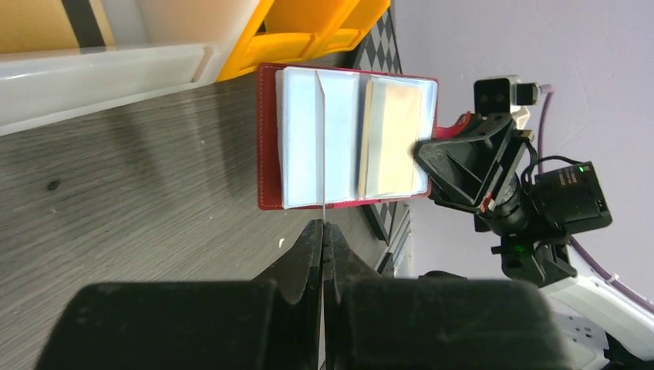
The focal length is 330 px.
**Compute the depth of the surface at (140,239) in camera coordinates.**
18.6cm.

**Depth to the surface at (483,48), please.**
65.8cm.

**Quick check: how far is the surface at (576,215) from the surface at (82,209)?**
40.6cm.

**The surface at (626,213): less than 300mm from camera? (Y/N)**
N.

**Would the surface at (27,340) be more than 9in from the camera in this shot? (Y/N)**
N.

